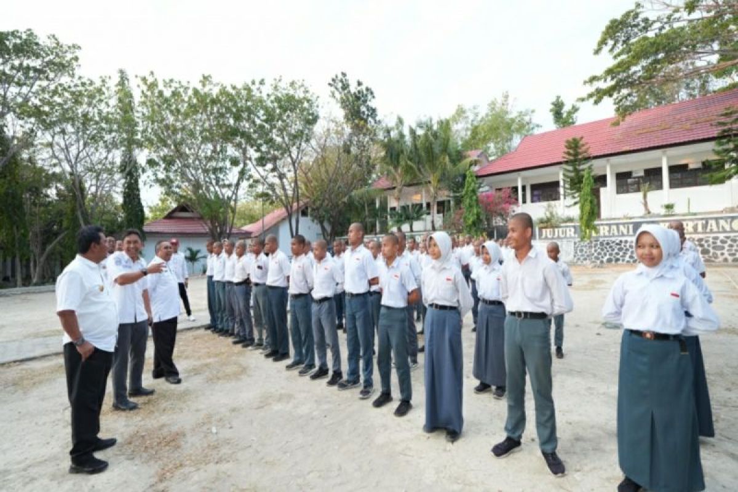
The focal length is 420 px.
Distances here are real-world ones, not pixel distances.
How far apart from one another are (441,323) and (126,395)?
3.71 m

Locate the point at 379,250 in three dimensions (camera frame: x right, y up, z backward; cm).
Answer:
(21, -9, -827)

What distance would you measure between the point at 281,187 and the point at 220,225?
443 centimetres

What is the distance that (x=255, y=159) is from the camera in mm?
22203

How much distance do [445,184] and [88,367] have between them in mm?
23453

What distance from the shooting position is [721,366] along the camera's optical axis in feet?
17.4

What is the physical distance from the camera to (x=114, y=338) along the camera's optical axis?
11.9 ft

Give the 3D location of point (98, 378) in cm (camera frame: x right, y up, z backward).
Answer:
(-226, -111, -350)

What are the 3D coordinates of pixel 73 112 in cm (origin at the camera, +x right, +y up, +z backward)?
(-1308, 592, -1853)

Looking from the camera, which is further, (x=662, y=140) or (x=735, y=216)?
(x=662, y=140)

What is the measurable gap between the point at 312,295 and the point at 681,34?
37.6 ft

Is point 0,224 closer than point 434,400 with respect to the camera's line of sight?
No

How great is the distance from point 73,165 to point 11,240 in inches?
167

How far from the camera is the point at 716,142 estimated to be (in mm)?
16375

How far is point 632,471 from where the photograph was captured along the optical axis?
2.76 metres

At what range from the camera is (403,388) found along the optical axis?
14.1ft

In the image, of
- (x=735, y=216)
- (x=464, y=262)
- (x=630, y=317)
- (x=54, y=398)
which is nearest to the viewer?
(x=630, y=317)

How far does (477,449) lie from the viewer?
3.49 meters

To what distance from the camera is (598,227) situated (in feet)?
61.4

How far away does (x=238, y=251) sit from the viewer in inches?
304

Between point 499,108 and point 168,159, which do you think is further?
point 499,108

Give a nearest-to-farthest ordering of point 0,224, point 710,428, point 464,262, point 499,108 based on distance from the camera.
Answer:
point 710,428 → point 464,262 → point 0,224 → point 499,108

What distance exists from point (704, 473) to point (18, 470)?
533cm
